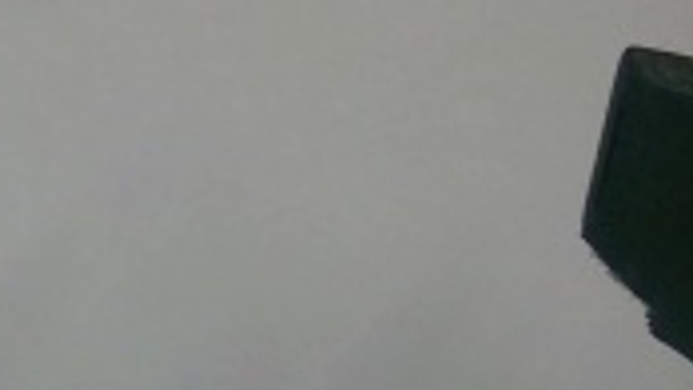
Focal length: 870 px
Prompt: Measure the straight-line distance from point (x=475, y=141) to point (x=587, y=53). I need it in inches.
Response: 2.0 in

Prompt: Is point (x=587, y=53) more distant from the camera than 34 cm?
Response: no

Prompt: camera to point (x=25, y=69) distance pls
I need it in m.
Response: 0.226 m

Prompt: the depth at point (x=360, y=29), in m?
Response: 0.249 m

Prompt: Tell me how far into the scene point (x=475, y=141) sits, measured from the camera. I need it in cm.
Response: 21.8 cm

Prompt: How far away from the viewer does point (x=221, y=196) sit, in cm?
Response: 19.8 cm

